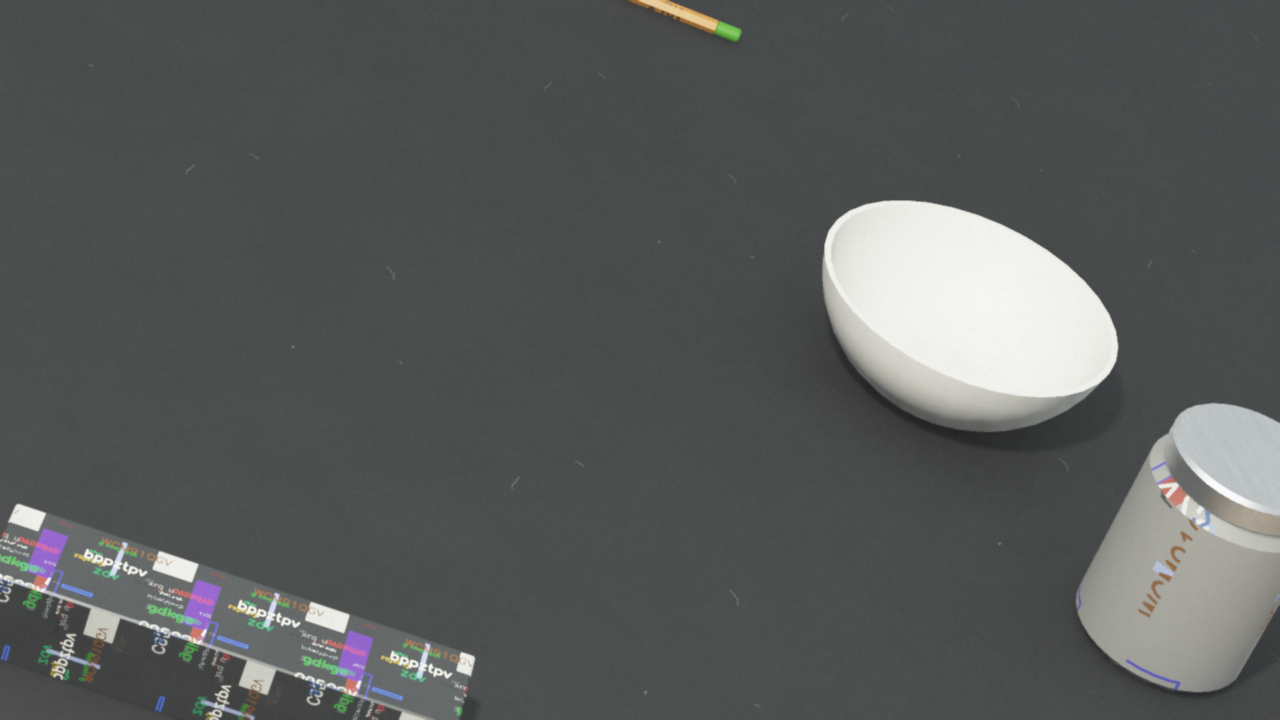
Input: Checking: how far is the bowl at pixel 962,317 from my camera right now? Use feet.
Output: 5.6 ft
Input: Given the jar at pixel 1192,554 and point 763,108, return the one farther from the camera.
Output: Point 763,108
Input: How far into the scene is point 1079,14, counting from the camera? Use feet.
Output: 6.7 ft
